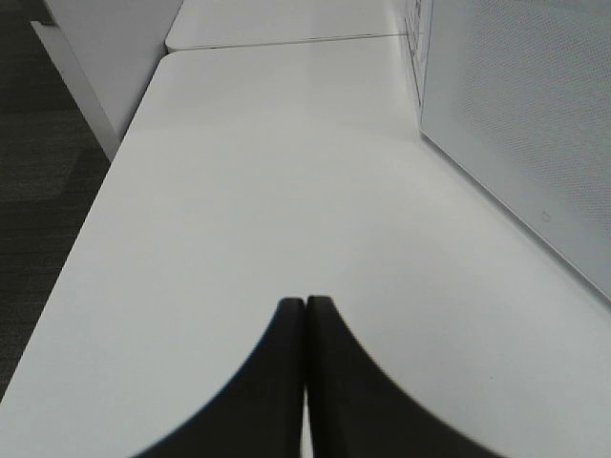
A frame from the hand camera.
pixel [600, 168] depth from viewpoint	330 mm
viewer distance to pixel [358, 50]	675 mm
camera range to pixel [106, 256]	468 mm
farther from viewpoint pixel [561, 349] vs pixel [421, 266]	pixel [421, 266]
viewer distance to pixel [470, 119]	445 mm
lens-to-pixel [121, 325] distance	413 mm
